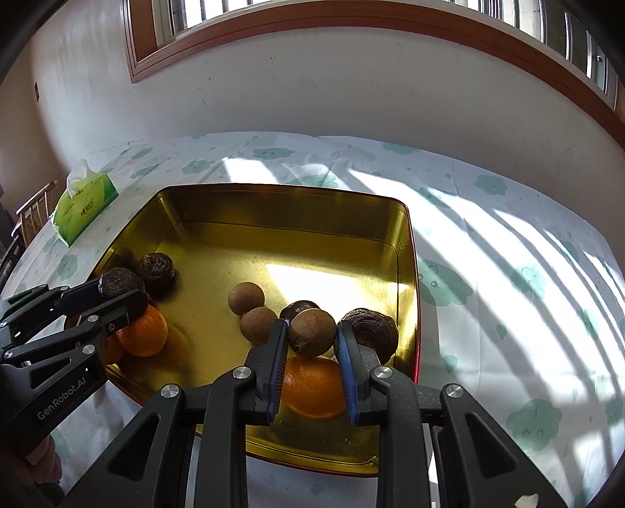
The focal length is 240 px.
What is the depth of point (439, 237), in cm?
21.3
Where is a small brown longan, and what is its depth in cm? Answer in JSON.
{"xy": [257, 323], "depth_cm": 14.3}
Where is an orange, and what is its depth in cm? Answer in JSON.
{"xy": [144, 337], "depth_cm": 12.8}
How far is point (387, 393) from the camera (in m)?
0.07
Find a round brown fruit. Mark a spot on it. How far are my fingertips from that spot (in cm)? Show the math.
Where the fingertips would meet: at (313, 331), depth ≈ 12.9 cm
Round brown fruit: at (246, 297), depth ≈ 15.4 cm
Forward = object depth - fingertip depth = 15.4 - 12.9 = 2.5 cm
Right of the fingertips ≈ -4.4 cm
Down from the fingertips ≈ -1.5 cm
Straight-line distance = √(forward² + right² + down²) = √(2.5² + (-4.4)² + (-1.5)²) = 5.3 cm
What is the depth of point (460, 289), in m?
0.17
